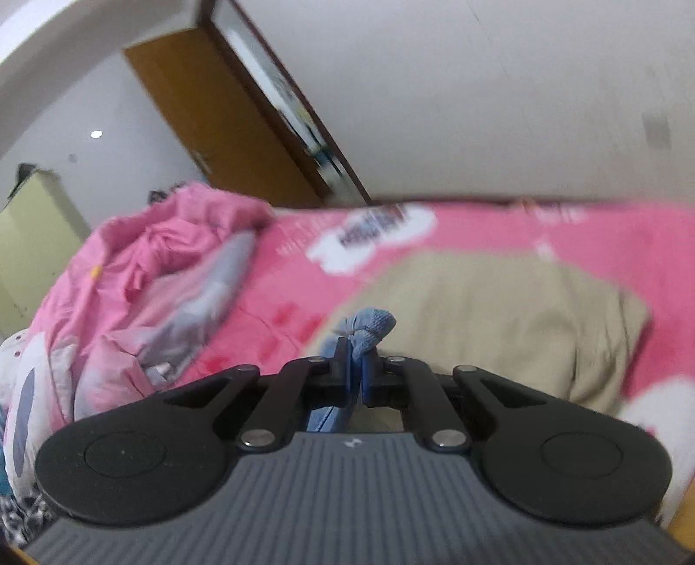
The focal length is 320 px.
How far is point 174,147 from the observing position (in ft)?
7.19

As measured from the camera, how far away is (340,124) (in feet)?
5.55

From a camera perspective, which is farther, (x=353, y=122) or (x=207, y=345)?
(x=353, y=122)

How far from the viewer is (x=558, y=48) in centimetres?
62.5

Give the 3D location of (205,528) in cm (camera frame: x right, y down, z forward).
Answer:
(-2.1, 3.6, 3.2)

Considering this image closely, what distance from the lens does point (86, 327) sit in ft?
1.68

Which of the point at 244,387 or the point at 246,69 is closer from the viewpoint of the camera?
the point at 244,387

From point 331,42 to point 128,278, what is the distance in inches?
52.17

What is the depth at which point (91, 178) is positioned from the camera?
1902mm

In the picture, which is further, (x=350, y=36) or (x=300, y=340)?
(x=350, y=36)

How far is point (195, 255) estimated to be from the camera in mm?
760

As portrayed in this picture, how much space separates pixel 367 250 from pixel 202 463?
464 mm

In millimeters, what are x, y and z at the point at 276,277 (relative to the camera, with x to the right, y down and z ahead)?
(-155, 7, 626)

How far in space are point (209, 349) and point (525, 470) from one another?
1.845ft

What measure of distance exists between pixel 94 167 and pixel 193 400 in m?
2.91

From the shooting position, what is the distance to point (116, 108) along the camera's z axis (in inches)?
74.07

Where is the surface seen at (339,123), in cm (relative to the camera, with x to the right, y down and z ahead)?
(-9.1, -84.3, 168.5)

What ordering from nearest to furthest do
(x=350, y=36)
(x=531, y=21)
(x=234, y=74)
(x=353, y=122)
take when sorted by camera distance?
(x=531, y=21) → (x=350, y=36) → (x=353, y=122) → (x=234, y=74)

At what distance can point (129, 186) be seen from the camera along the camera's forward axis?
209.0 centimetres

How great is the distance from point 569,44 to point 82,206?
310.5 cm

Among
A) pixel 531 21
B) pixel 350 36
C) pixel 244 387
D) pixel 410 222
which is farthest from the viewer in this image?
pixel 350 36

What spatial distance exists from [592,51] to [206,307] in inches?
45.54

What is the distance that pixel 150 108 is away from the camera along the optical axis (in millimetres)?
2022
